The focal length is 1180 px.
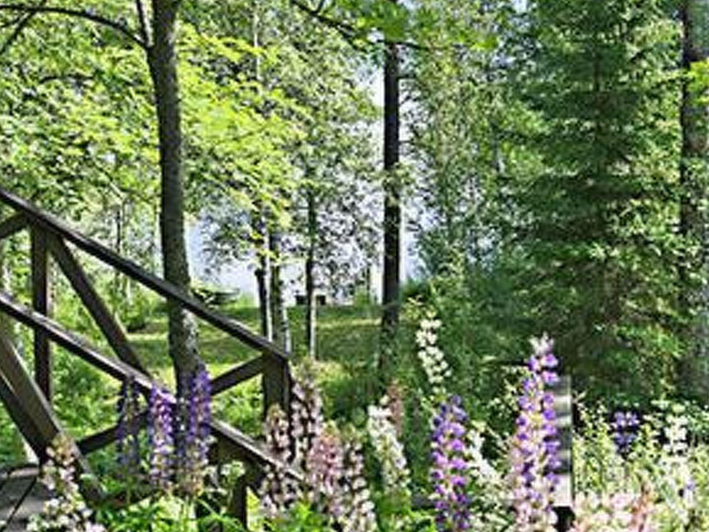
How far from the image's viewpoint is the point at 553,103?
1052 cm

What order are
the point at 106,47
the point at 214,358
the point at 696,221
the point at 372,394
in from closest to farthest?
the point at 106,47
the point at 696,221
the point at 372,394
the point at 214,358

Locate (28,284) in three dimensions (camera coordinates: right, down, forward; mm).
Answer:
(-3339, 189, 11930)

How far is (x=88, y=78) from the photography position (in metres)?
8.27

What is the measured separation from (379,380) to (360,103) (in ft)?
15.0

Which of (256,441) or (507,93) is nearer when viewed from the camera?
(256,441)

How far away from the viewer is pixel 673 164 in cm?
1050

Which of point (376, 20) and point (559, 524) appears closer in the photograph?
point (559, 524)

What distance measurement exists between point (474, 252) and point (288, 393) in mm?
11235

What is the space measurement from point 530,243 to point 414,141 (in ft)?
23.7

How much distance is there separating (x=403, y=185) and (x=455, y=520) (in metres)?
13.3

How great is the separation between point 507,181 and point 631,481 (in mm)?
6641

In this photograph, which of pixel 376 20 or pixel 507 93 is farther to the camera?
pixel 507 93

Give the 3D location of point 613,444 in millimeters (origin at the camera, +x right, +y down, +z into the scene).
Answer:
(1467, 1011, 6821)

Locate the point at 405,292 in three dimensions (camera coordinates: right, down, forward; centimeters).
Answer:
(89, 47, 2091)

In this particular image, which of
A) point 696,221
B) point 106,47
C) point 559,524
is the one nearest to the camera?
point 559,524

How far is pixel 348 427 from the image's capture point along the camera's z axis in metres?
2.61

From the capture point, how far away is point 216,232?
17.8 meters

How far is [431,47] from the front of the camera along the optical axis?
5.47 m

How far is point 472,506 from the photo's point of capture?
2782 millimetres

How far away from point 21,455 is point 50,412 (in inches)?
240

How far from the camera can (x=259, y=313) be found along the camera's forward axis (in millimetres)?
23088

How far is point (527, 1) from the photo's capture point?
15.3m
